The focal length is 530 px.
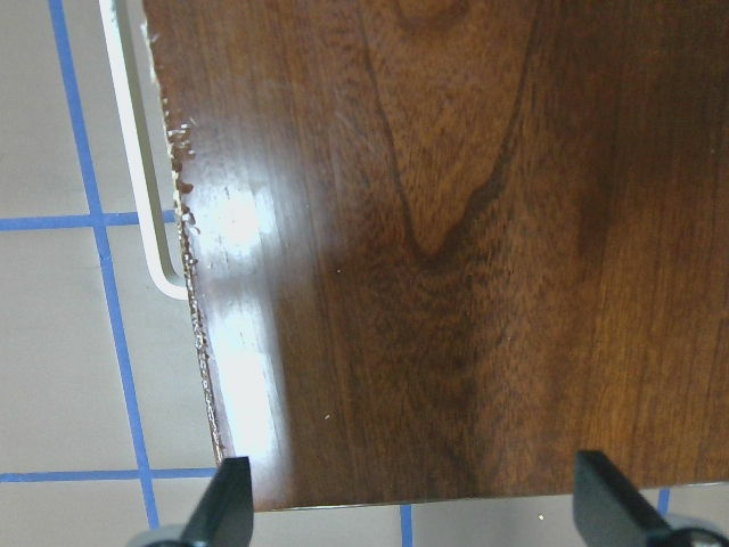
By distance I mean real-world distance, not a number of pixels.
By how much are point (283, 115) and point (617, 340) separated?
6.76 inches

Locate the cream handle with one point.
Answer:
(131, 113)

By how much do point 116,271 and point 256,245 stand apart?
268 mm

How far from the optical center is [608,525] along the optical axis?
124mm

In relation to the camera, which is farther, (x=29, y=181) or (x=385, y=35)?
(x=29, y=181)

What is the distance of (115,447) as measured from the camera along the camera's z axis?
478 millimetres

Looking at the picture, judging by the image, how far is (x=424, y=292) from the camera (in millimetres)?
226

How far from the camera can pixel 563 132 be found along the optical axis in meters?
0.21

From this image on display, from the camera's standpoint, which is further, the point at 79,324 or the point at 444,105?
the point at 79,324

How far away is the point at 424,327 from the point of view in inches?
9.07

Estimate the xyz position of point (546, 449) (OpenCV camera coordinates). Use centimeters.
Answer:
(8.3, 8.1, 24.6)

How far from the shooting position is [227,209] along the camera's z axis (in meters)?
0.22

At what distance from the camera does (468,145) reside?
8.26 inches

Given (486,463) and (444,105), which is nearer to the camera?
(444,105)

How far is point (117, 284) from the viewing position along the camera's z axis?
438mm

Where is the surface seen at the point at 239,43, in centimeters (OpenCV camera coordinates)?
(-4.8, -8.7, 19.9)

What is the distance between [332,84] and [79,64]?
0.29 m

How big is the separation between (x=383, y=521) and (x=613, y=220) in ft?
1.26
